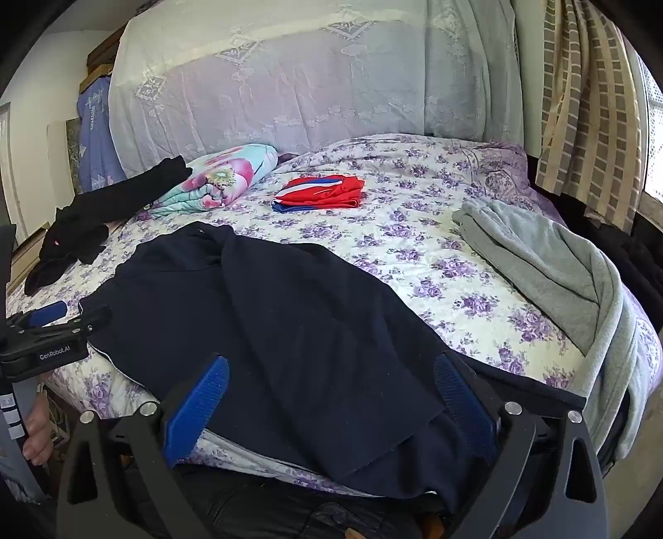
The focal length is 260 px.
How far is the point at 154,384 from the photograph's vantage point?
210 millimetres

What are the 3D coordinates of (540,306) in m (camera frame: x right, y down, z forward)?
(0.294, 0.033, 0.274)

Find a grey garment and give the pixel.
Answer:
[555,282]

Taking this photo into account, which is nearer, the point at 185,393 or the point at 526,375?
the point at 185,393

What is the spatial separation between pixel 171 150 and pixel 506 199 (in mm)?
1391

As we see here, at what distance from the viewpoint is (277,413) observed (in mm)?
201

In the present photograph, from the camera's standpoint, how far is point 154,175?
63.8 centimetres

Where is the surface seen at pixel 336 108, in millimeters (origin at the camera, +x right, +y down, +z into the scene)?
(13, -659, 802)

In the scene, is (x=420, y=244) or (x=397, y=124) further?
(x=397, y=124)

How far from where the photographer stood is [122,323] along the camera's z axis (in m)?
0.279

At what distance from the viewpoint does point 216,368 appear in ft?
0.307

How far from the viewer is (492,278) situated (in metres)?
0.350

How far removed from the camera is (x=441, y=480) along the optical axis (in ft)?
0.499

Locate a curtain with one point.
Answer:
(589,104)

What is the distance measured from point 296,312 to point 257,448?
6.25 inches

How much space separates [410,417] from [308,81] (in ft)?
3.466

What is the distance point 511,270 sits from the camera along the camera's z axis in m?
0.332

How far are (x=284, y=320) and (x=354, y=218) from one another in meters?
0.335

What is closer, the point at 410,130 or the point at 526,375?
the point at 526,375
